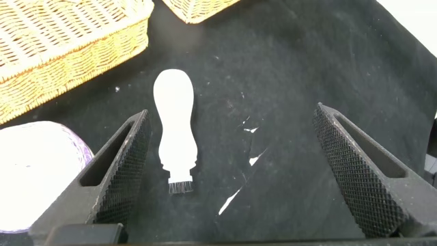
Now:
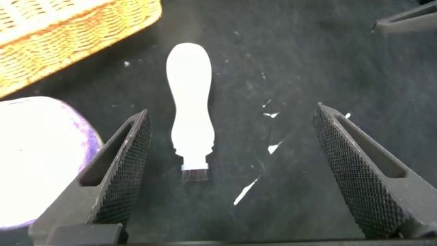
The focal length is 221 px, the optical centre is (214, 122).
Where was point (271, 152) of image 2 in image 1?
[252, 164]
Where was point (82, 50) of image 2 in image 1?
[77, 79]
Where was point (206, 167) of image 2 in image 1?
[190, 179]
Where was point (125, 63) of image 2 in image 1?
[116, 88]
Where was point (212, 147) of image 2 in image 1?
[196, 162]
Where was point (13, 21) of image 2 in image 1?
[15, 56]
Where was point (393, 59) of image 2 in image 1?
[361, 75]
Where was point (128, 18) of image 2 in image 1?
[118, 49]
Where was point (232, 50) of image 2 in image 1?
[213, 73]
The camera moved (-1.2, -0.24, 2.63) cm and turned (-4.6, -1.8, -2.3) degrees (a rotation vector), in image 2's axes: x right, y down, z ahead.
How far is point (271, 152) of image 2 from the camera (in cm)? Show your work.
Match in image 1: (252, 164)
Lens distortion: small
With the camera's turn undone = (252, 164) rotated by (4.6, 1.8, 2.3) degrees = (257, 148)
Disparity in x = 257 - 271 = -14 px
Pixels from centre = 257 - 214 = 43 px
Depth = (focal length × move right - pixels from centre × move ahead) / disparity = (221 × (-1.2) - 43 × 2.63) / (-14) = (-265.2 - 113.09) / (-14) = -378.29 / (-14) = 27.0 cm
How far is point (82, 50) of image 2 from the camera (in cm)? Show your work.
Match in image 1: (77, 79)
Lens distortion: small
With the camera's turn undone = (77, 79) rotated by (4.6, 1.8, 2.3) degrees = (86, 56)
Disparity in y = 56 - 50 = 6 px, too small to triangulate
Depth ≈ 22.7 cm
